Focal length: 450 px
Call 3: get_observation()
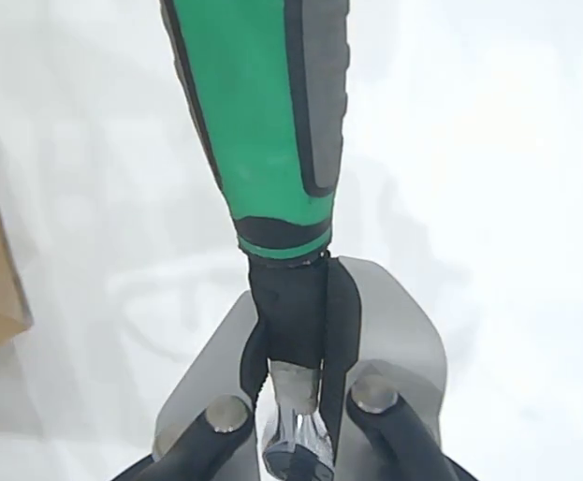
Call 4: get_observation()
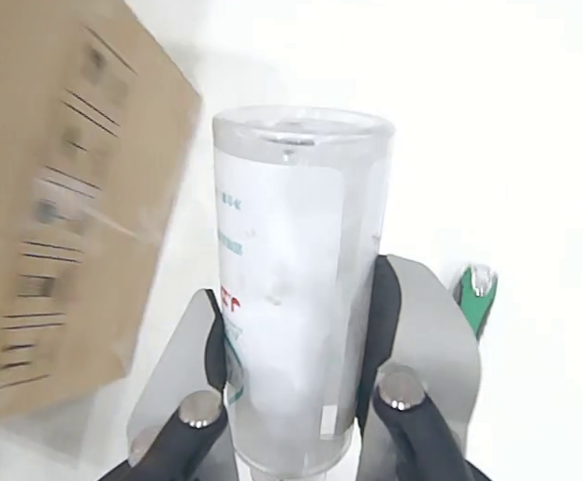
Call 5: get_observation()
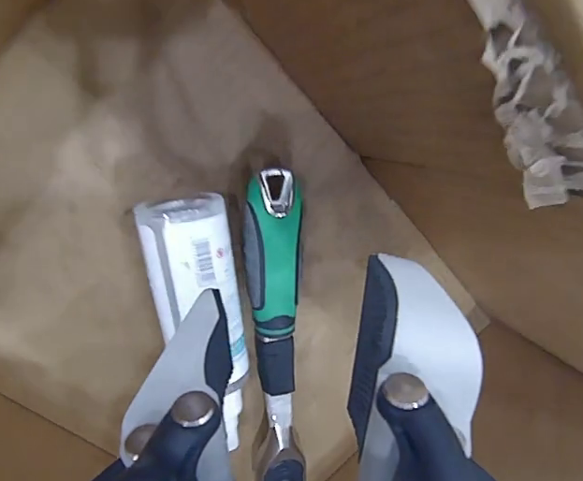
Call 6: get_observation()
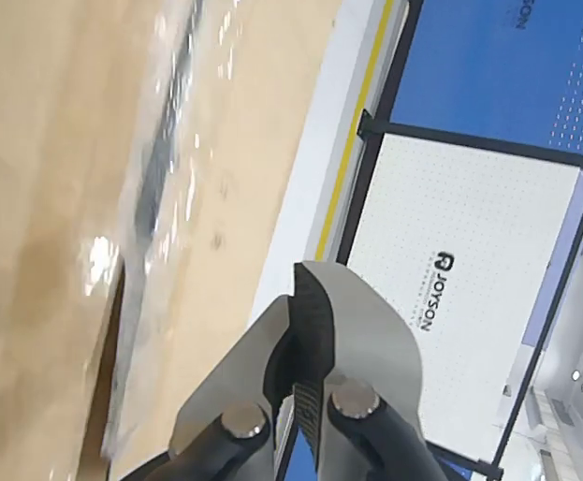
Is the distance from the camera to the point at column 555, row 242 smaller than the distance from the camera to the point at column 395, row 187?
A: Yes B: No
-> A
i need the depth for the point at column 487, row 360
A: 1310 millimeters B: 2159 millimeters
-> B
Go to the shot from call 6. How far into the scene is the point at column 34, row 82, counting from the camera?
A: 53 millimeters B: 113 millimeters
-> B
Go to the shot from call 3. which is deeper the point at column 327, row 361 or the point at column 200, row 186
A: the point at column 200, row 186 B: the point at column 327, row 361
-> A
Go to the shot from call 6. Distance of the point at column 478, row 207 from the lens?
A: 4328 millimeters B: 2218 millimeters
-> B
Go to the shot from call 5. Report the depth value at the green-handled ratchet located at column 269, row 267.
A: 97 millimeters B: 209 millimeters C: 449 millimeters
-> B
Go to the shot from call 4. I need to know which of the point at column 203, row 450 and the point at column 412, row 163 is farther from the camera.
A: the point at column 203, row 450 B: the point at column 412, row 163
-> B
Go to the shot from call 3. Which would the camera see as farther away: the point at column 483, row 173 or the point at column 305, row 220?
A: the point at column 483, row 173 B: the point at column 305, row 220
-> A
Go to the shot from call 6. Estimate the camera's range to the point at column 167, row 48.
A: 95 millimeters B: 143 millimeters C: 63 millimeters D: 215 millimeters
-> B
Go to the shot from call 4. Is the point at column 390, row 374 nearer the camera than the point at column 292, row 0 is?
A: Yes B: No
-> A
